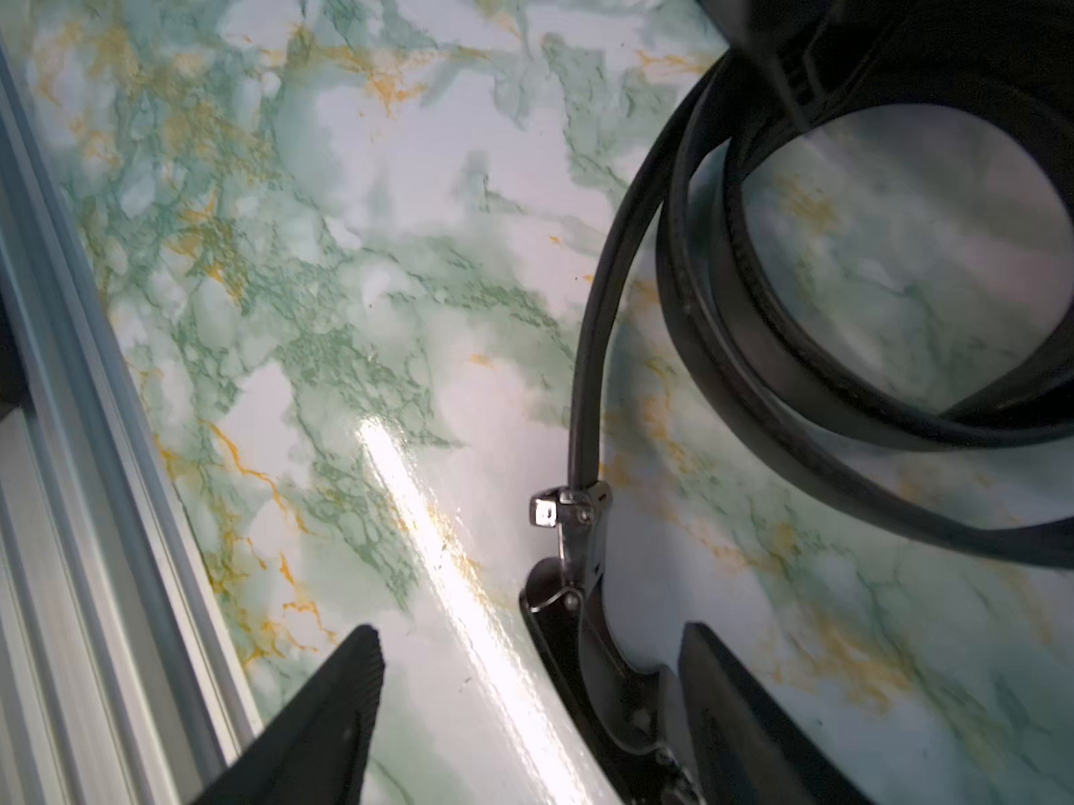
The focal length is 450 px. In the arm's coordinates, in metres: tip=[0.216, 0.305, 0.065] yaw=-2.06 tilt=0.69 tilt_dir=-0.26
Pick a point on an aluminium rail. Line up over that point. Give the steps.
Aluminium rail: at (79, 418)
Spot straight below the gripper: (536, 622)
Gap right in the picture ≈ -0.212 m
Gap up in the picture ≈ 0.060 m
Picture right, in the arm's axes = (cos(yaw), sin(yaw)) = (cos(-2.06), sin(-2.06)) = (-0.470, -0.883)
Picture up, in the arm's axes = (-sin(yaw), cos(yaw)) = (0.883, -0.470)
Move = gap right × picture right + gap up × picture up = -0.212 × (-0.470, -0.883) + 0.060 × (0.883, -0.470) = (0.153, 0.159) m
Target = tip + move = (0.216, 0.305) + (0.153, 0.159) = (0.369, 0.464) m
Length of the move = √(0.153² + 0.159²) = 0.221 m
Already lined up (within 0.02 m)? 0.221 ≥ 0.02, so no
